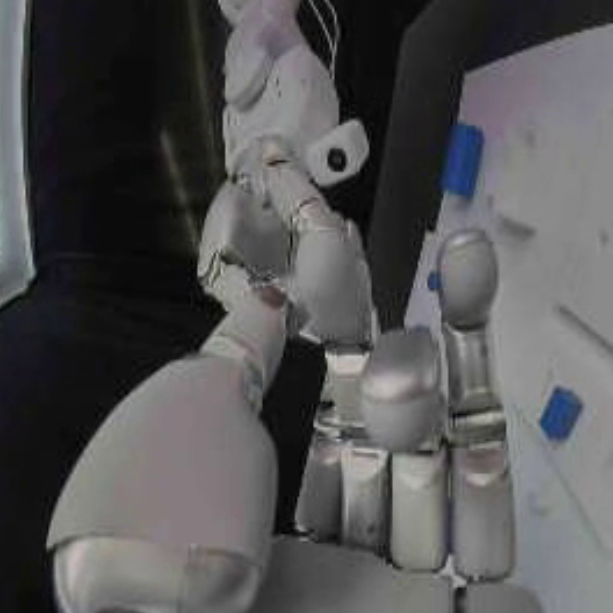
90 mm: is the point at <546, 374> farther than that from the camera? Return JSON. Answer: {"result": true}
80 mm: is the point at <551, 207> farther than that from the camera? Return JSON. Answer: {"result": true}
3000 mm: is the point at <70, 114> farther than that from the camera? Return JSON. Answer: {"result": false}
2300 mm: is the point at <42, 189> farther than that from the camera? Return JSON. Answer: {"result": false}
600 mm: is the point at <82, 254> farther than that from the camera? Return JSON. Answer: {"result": true}
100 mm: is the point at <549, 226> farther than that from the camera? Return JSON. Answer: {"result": true}
